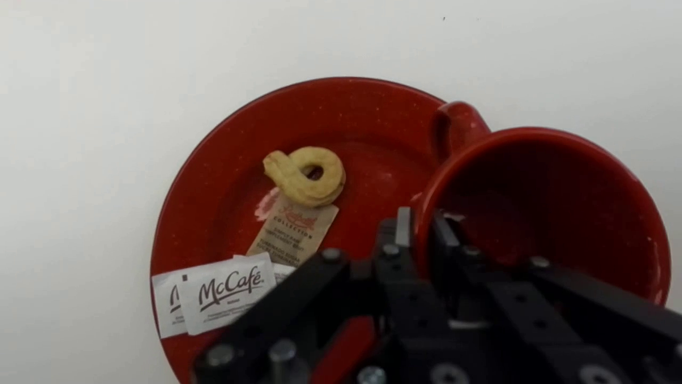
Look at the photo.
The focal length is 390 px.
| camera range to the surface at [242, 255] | 28.0 cm |
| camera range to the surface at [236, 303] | 26.9 cm |
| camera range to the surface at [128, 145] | 29.0 cm |
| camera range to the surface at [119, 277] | 28.9 cm |
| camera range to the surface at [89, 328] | 28.9 cm |
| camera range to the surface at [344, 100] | 26.1 cm |
